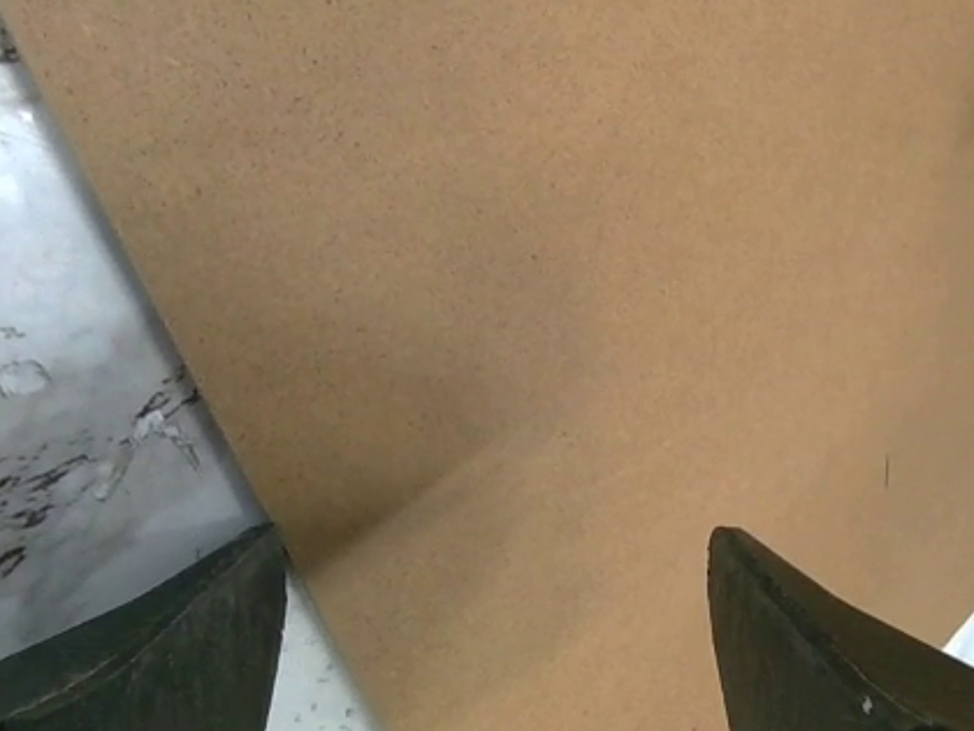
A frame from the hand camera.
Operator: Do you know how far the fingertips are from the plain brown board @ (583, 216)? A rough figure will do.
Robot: Around 3 inches, I'd say.
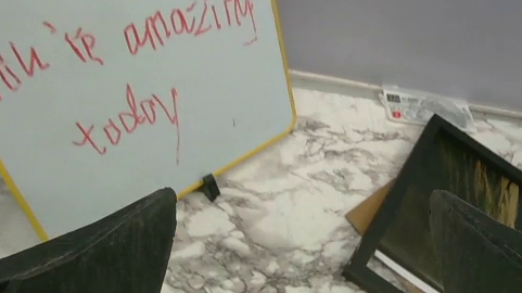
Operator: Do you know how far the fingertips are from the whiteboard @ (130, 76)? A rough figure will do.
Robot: Around 14 inches, I'd say.
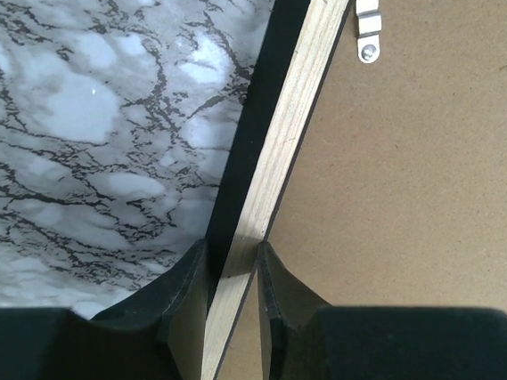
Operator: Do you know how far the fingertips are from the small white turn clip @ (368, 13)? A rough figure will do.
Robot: Around 4 inches, I'd say.
